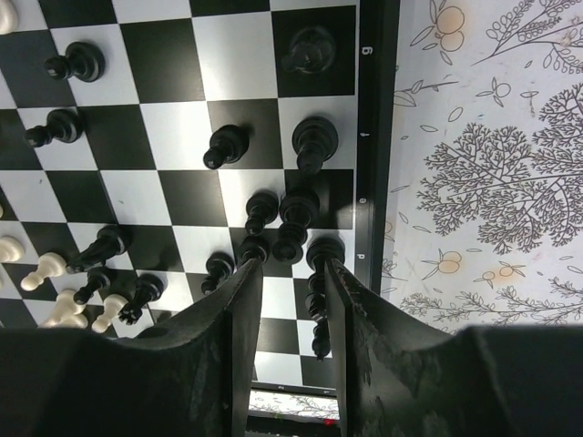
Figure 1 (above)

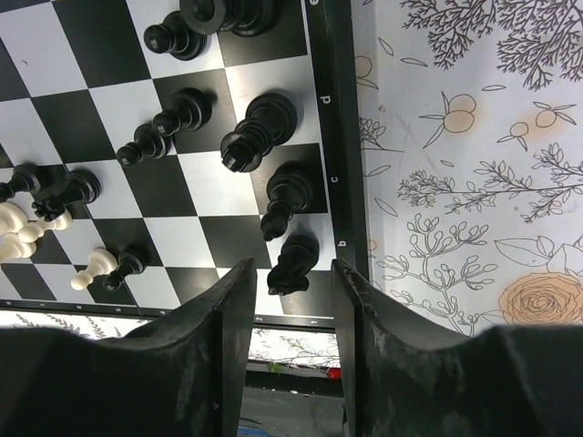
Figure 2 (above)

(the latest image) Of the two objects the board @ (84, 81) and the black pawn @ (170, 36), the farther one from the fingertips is the board.
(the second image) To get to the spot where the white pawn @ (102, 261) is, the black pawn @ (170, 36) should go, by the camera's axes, 6.6 cm to the left, 8.1 cm down and 8.2 cm forward.
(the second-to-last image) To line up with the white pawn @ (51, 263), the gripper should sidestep left.
